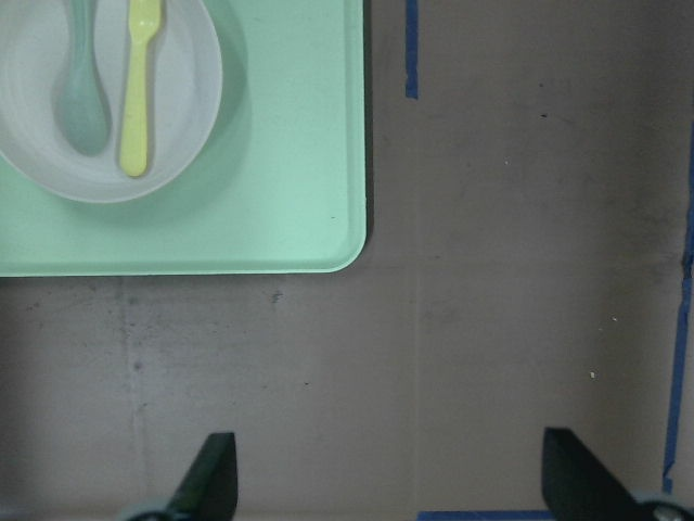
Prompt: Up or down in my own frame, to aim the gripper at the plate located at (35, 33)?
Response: up

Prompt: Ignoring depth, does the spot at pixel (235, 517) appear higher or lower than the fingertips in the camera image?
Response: lower

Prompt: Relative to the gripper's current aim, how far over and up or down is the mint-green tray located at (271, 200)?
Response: 3.1 inches to the left, then 3.2 inches up

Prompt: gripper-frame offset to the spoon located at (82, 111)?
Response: 9.0 inches to the left, then 6.0 inches up, then 10.2 inches forward

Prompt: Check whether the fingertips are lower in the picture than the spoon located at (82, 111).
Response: yes

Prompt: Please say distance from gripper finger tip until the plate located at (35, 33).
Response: 16.8 inches

